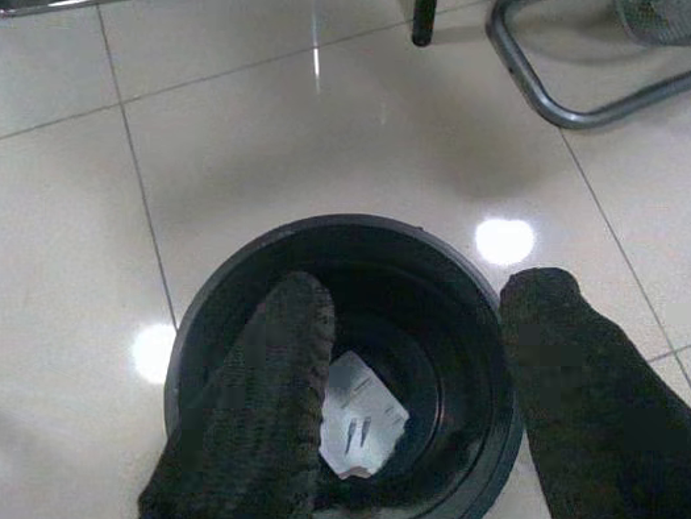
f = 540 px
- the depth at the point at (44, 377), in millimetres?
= 632
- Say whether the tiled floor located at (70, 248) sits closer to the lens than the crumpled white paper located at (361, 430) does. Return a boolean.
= false
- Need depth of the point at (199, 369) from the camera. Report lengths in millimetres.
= 404
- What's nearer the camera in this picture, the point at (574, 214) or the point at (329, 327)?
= point at (329, 327)
